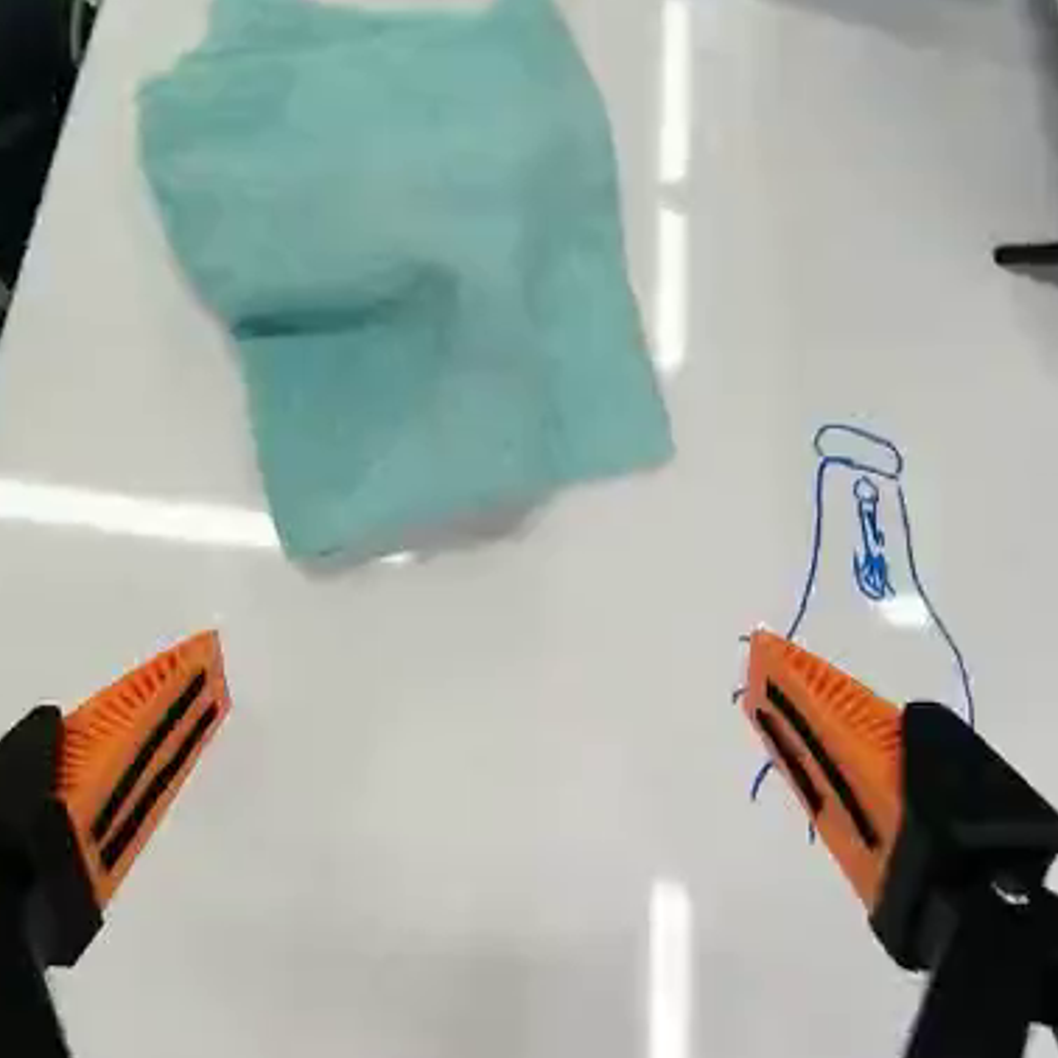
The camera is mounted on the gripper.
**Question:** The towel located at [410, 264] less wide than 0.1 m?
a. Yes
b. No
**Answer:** b

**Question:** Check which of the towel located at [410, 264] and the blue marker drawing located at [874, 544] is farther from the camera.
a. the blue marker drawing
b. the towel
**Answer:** a

